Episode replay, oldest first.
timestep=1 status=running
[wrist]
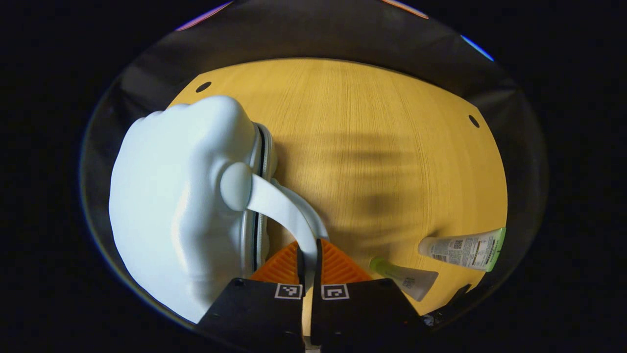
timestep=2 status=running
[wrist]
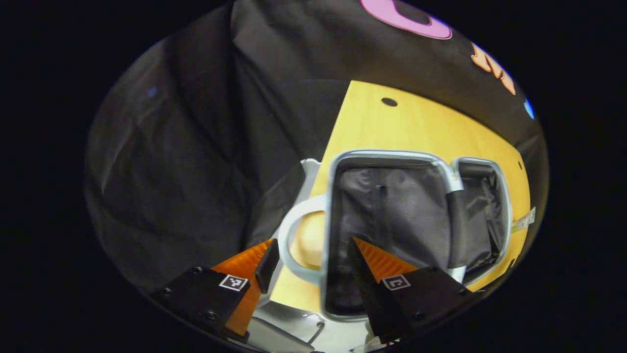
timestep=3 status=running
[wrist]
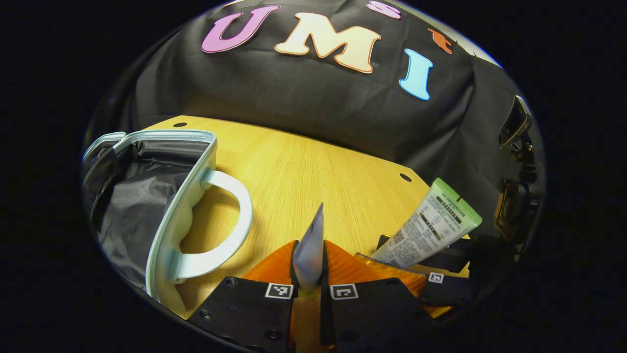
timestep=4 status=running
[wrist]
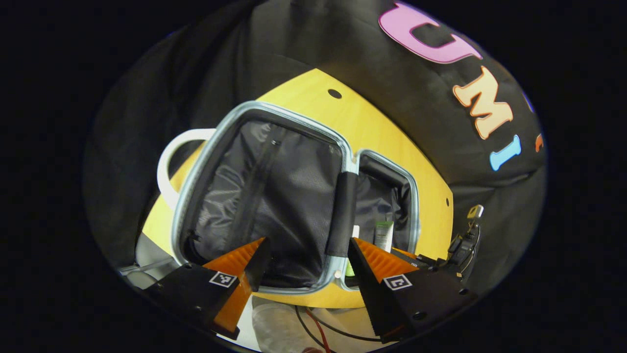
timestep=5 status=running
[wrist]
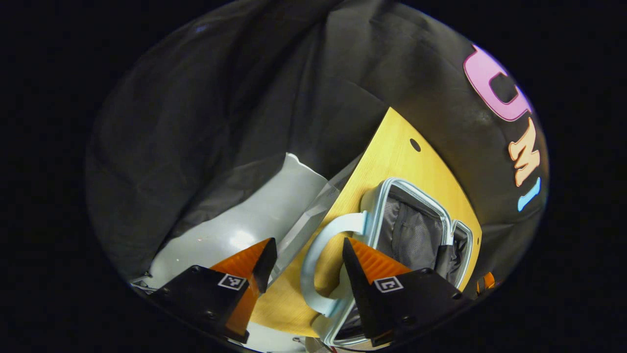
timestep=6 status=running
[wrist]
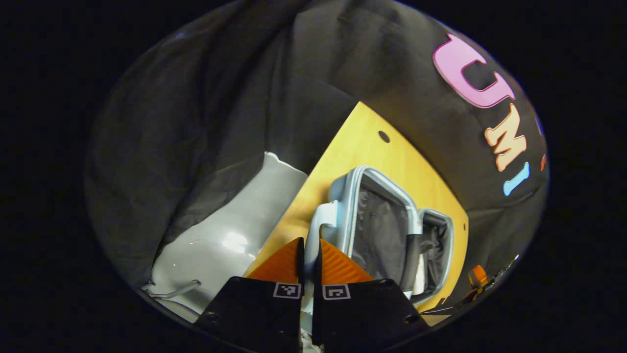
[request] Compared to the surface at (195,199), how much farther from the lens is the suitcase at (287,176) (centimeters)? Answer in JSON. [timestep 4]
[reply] {"value_cm": 8.6}
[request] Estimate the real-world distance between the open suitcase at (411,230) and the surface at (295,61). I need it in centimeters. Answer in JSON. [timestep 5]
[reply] {"value_cm": 57.7}
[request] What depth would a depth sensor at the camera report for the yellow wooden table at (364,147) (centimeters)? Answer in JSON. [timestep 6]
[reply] {"value_cm": 39.9}
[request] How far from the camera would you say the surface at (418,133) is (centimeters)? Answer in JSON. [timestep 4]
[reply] {"value_cm": 55.2}
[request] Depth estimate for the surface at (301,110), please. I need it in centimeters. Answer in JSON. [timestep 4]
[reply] {"value_cm": 36.6}
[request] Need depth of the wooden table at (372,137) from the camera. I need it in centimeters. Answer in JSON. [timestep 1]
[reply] {"value_cm": 24.0}
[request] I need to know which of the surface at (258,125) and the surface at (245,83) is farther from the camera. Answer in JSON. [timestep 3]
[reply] {"value": "surface at (258,125)"}
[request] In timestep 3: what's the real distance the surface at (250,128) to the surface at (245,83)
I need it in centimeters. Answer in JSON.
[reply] {"value_cm": 19.4}
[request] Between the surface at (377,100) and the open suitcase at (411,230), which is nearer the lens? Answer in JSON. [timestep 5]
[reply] {"value": "open suitcase at (411,230)"}
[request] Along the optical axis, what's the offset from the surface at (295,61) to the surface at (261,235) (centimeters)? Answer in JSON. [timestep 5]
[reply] {"value_cm": 37.0}
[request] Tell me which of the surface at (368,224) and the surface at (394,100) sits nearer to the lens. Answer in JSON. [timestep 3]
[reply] {"value": "surface at (368,224)"}
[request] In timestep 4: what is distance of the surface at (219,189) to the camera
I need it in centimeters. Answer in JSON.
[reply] {"value_cm": 19.7}
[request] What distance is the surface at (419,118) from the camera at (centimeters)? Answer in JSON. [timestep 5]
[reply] {"value_cm": 44.7}
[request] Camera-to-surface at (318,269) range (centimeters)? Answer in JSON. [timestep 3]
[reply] {"value_cm": 8.5}
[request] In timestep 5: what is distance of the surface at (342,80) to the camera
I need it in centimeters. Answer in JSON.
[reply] {"value_cm": 46.1}
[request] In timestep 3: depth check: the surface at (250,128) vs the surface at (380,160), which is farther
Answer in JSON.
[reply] {"value": "surface at (380,160)"}
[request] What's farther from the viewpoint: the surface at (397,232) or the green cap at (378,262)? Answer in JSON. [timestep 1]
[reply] {"value": "surface at (397,232)"}
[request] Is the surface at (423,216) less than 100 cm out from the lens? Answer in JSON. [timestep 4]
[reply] {"value": true}
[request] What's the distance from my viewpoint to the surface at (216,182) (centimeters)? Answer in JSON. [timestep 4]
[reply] {"value_cm": 19.8}
